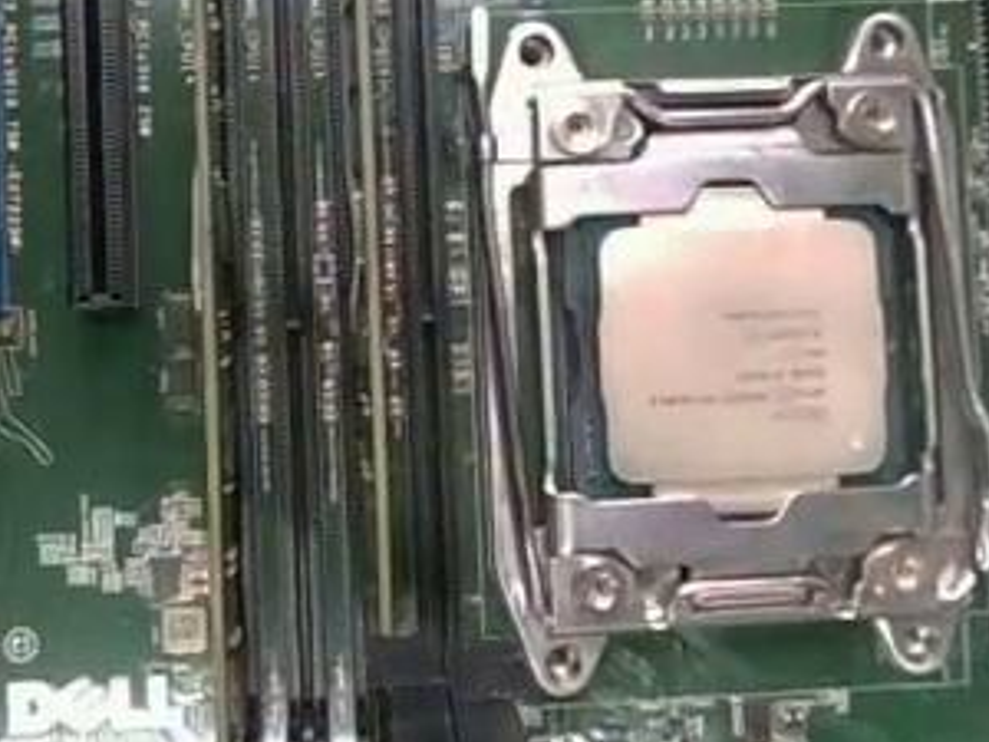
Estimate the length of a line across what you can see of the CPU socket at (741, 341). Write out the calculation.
True size: about 7.6 cm
Endpoints: (479, 359), (972, 327)
Apparent size = sqrt((972 - 479)^2 + (359 - 327)^2) = 494 px
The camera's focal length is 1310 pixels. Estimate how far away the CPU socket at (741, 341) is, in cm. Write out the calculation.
Distance from the camera = focal length * true size / apparent size = 1310 * 7.6 / 494 = 20.2 cm
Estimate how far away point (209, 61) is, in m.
0.20
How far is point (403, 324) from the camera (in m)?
0.20
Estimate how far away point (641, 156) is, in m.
0.20
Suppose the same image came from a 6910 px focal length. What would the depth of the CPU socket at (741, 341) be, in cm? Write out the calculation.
Distance from the camera = focal length * true size / apparent size = 6910 * 7.6 / 494 = 106.3 cm
